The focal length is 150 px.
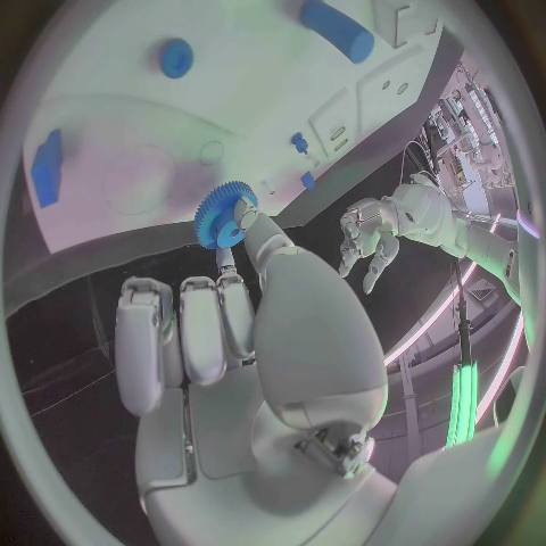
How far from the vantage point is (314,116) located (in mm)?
131

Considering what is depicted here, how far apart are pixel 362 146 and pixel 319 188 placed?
0.144 meters

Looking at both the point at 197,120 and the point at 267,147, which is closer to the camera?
the point at 197,120

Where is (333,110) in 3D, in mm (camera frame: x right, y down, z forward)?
(73, -144, 126)

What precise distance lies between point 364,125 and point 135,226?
1.070 ft

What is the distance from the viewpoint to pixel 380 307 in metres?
0.974

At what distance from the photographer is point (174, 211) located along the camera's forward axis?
0.150 metres

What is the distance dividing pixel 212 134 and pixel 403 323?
1.494 metres

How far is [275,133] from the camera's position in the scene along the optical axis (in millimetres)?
136

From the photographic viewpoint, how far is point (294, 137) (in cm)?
15.3

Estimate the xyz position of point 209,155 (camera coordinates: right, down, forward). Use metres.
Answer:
(-0.052, -0.084, 0.116)

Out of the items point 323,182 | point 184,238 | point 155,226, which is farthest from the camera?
point 323,182

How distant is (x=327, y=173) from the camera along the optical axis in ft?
1.000

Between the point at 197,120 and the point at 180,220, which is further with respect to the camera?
the point at 180,220

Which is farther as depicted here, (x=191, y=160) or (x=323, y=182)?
(x=323, y=182)

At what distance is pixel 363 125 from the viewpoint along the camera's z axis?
0.549ft

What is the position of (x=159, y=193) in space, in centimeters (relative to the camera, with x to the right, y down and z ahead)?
(-10.2, -5.9, 11.5)

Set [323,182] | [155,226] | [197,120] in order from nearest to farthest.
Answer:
[197,120]
[155,226]
[323,182]

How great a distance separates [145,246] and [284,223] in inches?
16.29

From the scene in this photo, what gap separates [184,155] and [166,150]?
0.056 feet

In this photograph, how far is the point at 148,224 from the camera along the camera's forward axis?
0.137m

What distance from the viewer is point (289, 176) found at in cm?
23.9

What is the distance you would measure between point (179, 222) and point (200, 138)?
106 mm
